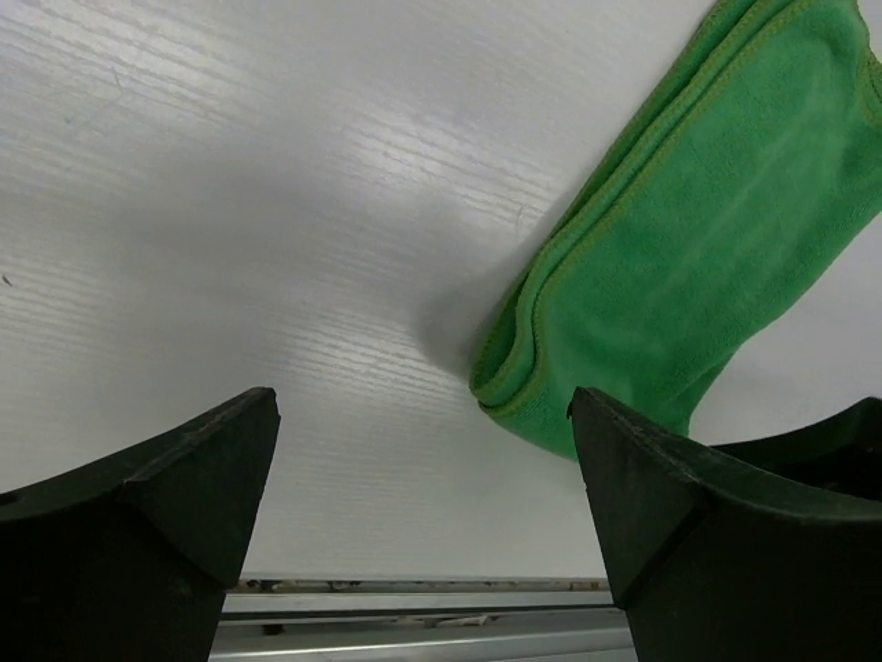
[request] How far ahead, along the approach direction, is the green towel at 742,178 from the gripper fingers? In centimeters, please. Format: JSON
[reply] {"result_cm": 14.8}
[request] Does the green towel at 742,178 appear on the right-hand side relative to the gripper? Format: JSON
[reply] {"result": true}
